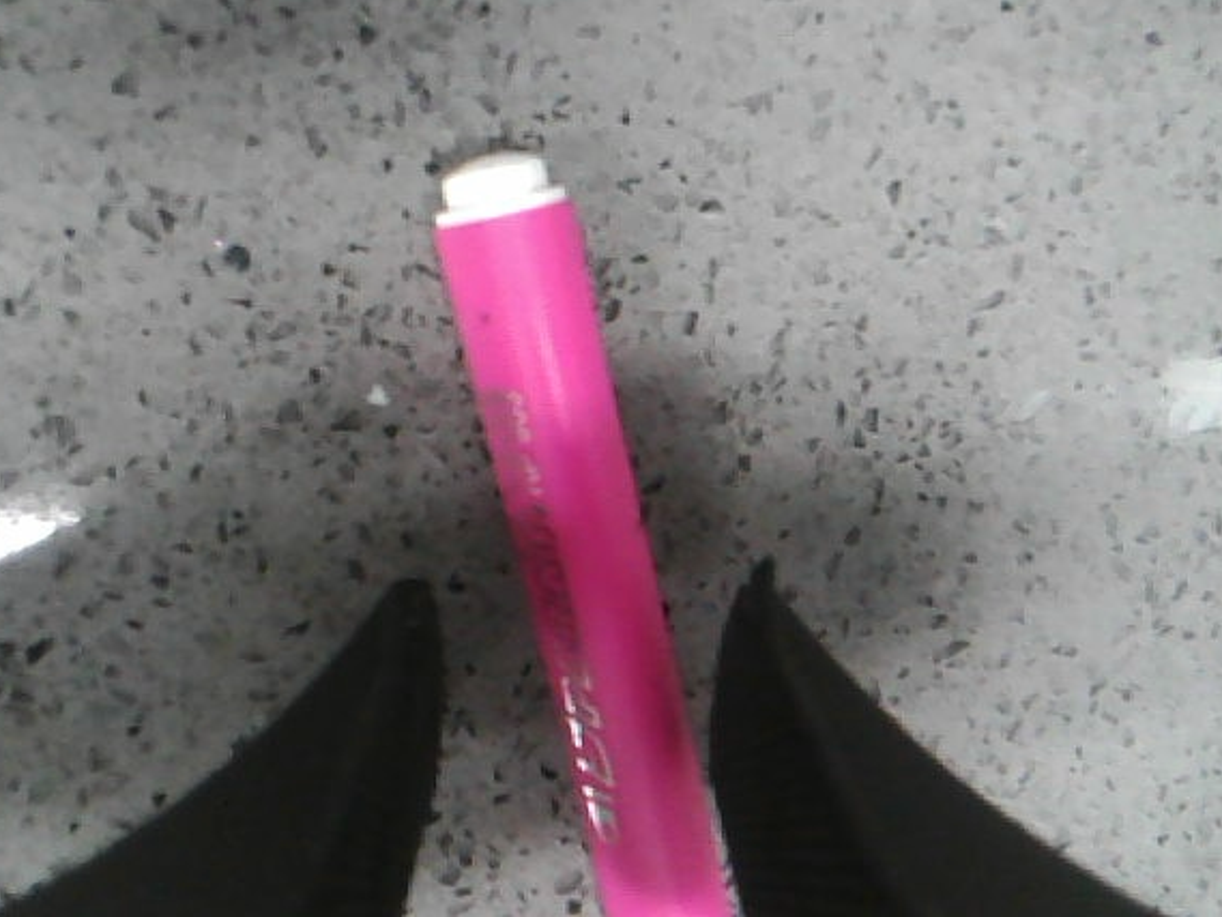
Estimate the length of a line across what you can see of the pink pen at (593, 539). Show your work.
Real span ≈ 1.5 cm
Endpoints: (518, 558), (643, 527)
Apparent span = √((643 - 518)² + (558 - 527)²) = 129 px
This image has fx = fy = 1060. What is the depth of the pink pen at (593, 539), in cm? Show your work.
Depth = focal length × real span / apparent span = 1060 × 1.5 / 129 = 12.3 cm
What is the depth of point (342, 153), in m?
0.124
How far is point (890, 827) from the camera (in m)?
0.072
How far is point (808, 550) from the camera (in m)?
0.146
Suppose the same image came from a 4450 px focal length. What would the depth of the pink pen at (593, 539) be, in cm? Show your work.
Depth = focal length × real span / apparent span = 4450 × 1.5 / 129 = 51.7 cm
